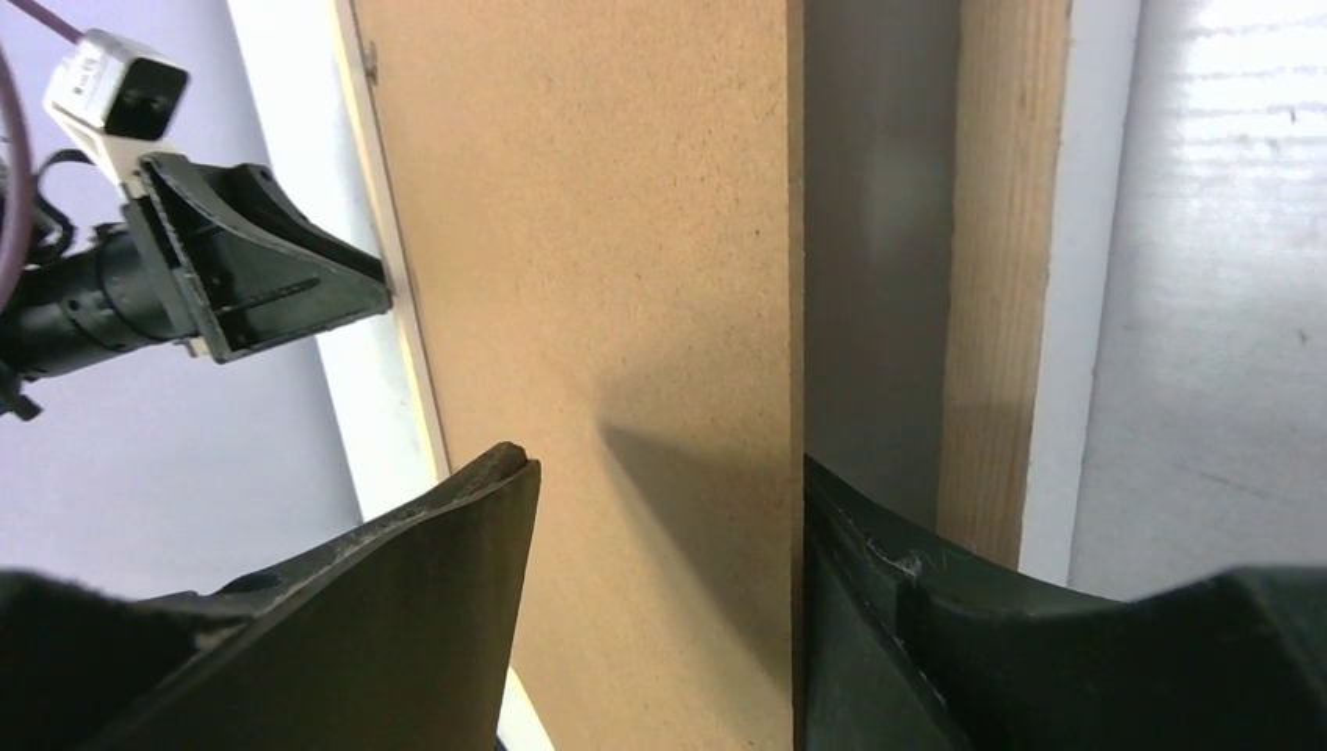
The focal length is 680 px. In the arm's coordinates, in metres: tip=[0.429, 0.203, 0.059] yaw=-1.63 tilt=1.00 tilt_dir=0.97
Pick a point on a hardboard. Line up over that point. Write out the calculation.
Hardboard: pixel (592, 121)
Going straight down, the gripper lands at: (646, 457)
Gap right in the image ≈ -0.022 m
Gap up in the image ≈ 0.068 m
Image right, in the arm's axes = (cos(yaw), sin(yaw)) = (cos(-1.63), sin(-1.63)) = (-0.059, -0.998)
Image up, in the arm's axes = (-sin(yaw), cos(yaw)) = (0.998, -0.059)
Move = gap right · image right + gap up · image up = -0.022 · (-0.059, -0.998) + 0.068 · (0.998, -0.059) = (0.069, 0.018) m
Goal = tip + move = (0.429, 0.203) + (0.069, 0.018) = (0.498, 0.221) m
Length of the move = √(0.069² + 0.018²) = 0.071 m
Lined up before the move (within 0.02 m)? 0.071 ≥ 0.02, so no
